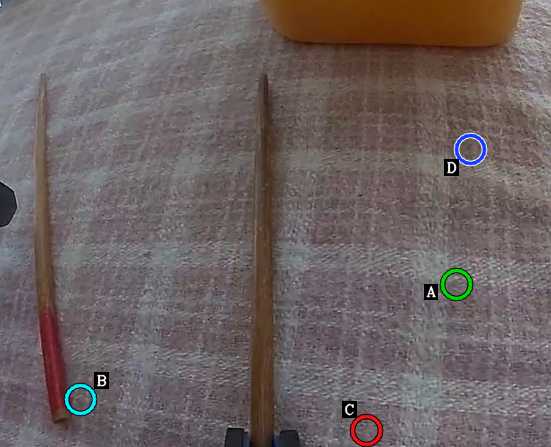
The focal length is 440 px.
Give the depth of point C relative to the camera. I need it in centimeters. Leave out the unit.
11.2
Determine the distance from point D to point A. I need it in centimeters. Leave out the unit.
5.4
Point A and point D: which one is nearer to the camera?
point A
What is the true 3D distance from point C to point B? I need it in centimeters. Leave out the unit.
10.3
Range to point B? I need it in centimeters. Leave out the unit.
14.0
